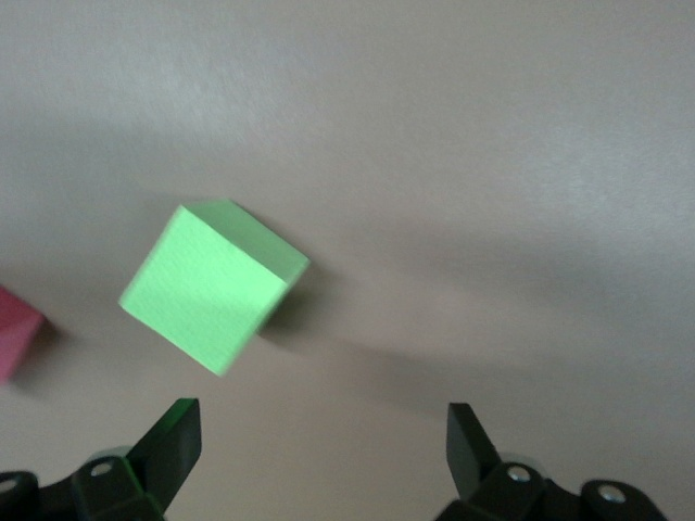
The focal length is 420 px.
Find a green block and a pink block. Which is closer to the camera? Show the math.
Green block: pixel (215, 274), depth ≈ 19.7 cm
Pink block: pixel (20, 320), depth ≈ 25.8 cm
Depths: 19.7 < 25.8
Closer to the camera: green block
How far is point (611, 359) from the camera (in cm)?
25.5
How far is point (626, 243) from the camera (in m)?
0.240
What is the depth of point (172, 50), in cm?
23.2
